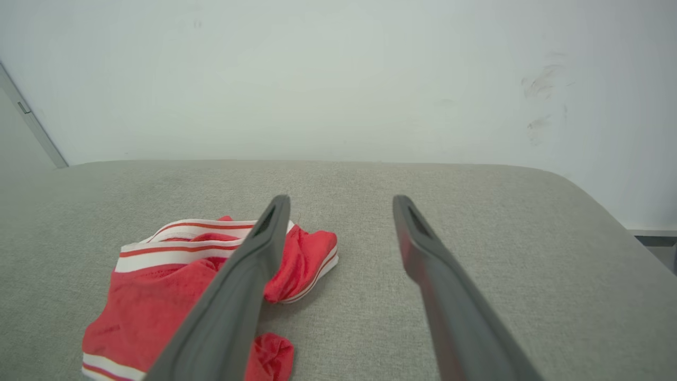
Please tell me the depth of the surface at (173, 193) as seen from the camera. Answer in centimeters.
Depth: 41.2 cm.
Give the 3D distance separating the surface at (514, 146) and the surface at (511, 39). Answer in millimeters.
Straight line: 237 mm.
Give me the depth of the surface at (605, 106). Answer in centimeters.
That's 53.3 cm.
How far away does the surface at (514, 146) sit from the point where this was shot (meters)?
Its depth is about 0.607 m.
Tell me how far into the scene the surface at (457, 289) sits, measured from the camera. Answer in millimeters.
The surface at (457, 289) sits about 66 mm away.
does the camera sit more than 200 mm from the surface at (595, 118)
yep
